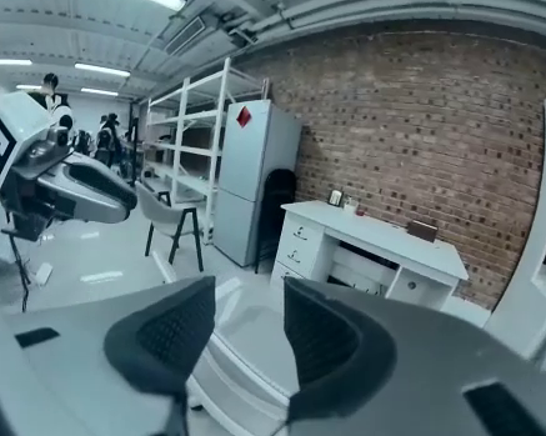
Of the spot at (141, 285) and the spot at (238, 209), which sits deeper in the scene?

spot at (238, 209)

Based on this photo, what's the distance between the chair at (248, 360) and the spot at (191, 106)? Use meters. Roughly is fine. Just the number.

3.7

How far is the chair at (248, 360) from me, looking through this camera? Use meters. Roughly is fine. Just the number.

0.9

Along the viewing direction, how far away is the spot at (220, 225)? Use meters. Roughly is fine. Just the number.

1.8

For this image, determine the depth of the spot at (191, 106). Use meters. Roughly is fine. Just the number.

2.9

